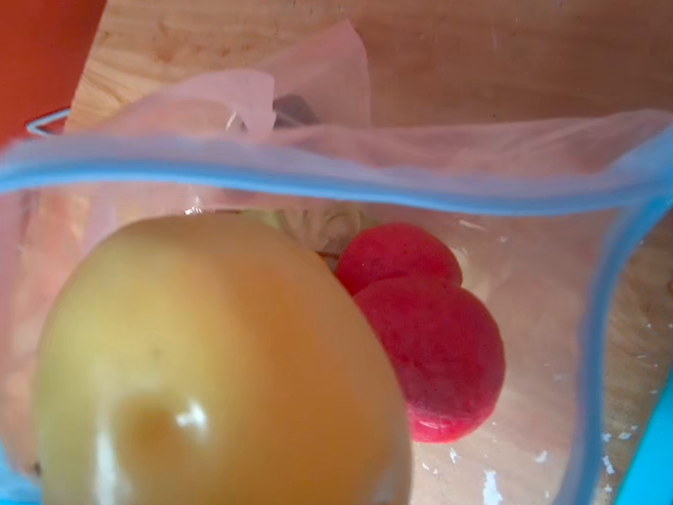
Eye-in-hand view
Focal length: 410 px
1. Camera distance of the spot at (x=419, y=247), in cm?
21.3 cm
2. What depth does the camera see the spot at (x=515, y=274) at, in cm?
29.4 cm
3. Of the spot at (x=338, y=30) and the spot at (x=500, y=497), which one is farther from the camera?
the spot at (x=338, y=30)
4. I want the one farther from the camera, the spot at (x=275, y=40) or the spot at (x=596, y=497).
the spot at (x=275, y=40)
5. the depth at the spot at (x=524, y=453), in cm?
27.7 cm
